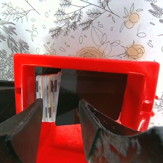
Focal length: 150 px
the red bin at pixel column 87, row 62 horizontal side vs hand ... Right.
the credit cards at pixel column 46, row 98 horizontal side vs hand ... Left.
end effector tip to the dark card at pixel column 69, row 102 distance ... 0.5 inches.
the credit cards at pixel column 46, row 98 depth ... 6.4 inches.
